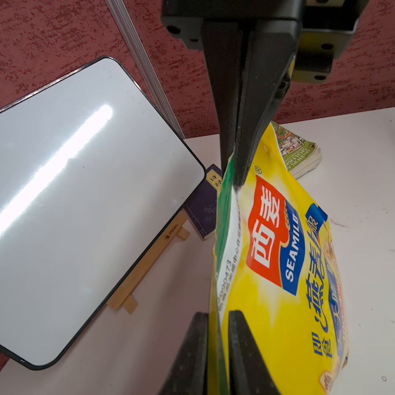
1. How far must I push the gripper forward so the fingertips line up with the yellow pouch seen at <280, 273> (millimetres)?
About 49 millimetres
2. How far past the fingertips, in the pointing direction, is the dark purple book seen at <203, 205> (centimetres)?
About 38.3 centimetres
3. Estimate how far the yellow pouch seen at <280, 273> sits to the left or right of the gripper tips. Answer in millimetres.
Right 42 millimetres
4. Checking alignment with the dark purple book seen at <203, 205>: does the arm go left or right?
Left
